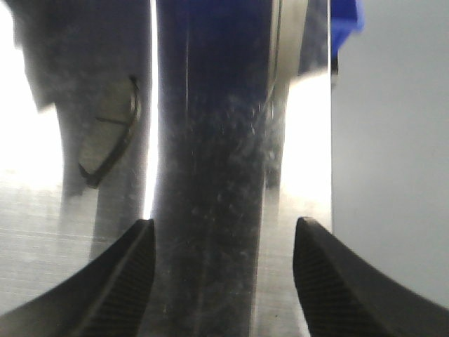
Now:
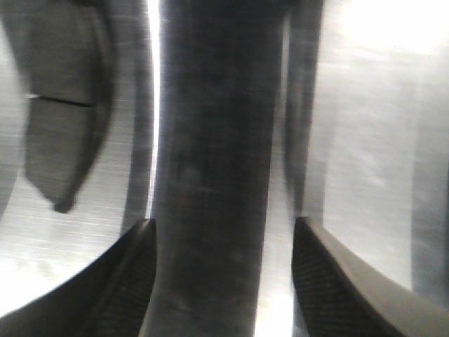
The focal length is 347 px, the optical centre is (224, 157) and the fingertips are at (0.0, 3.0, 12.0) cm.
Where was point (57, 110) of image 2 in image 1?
[108, 125]
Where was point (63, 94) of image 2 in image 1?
[113, 117]
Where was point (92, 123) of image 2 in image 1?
[125, 133]
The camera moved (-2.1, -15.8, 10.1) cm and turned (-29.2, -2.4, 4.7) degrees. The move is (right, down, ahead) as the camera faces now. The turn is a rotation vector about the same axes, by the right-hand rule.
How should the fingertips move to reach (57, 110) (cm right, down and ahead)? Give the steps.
In image 1: (108, 125)
Lens distortion: small
With the camera's turn undone = (108, 125) rotated by (29.2, 2.4, -4.7) degrees = (92, -67)
Parallax in y = -67 − 110 = -177 px
Pixels from centre = -67 − 157 = -224 px
Depth = (focal length × move down − pixels from centre × move ahead) / parallax = (347 × (-15.8) − (-224) × 10.1) / (-177) = (-5482.6 − (-2262.4)) / (-177) = -3220.2 / (-177) = 18.2 cm
Right of the camera = (x − centre x) × depth / focal length = (57 − 224) × 18.2 / 347 = -8.8 cm
Down from the camera = (y − centre y) × depth / focal length = (110 − 157) × 18.2 / 347 = -2.5 cm
Offset = (right, down, depth) − fingertips = (-8.8, -2.5, 18.2) − (0.0, 3.0, 12.0) = (-8.8, -5.5, 6.2) cm
Between the fingers? no
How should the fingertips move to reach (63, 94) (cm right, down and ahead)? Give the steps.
In image 1: (113, 117)
Lens distortion: small
With the camera's turn undone = (113, 117) rotated by (29.2, 2.4, -4.7) degrees = (96, -79)
Parallax in y = -79 − 94 = -173 px
Pixels from centre = -79 − 157 = -236 px
Depth = (focal length × move down − pixels from centre × move ahead) / parallax = (347 × (-15.8) − (-236) × 10.1) / (-173) = (-5482.6 − (-2383.6)) / (-173) = -3099 / (-173) = 17.9 cm
Right of the camera = (x − centre x) × depth / focal length = (63 − 224) × 17.9 / 347 = -8.3 cm
Down from the camera = (y − centre y) × depth / focal length = (94 − 157) × 17.9 / 347 = -3.2 cm
Offset = (right, down, depth) − fingertips = (-8.3, -3.2, 17.9) − (0.0, 3.0, 12.0) = (-8.3, -6.2, 5.9) cm
Between the fingers? no
